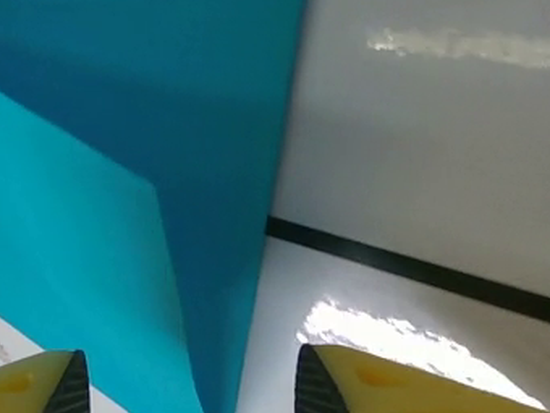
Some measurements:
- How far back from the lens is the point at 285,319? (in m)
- About 0.127 metres.
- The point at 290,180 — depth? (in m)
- About 0.119 metres.
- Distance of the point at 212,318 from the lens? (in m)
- About 0.132 metres.
